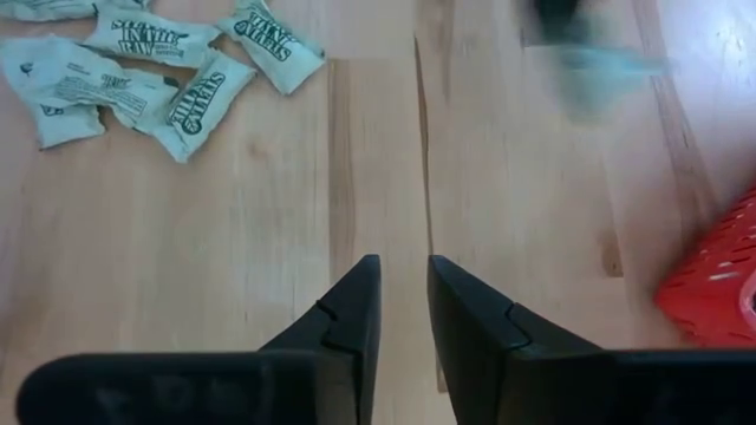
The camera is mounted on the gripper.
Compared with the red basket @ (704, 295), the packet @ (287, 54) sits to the left in the photo.
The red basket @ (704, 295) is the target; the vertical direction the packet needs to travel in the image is down.
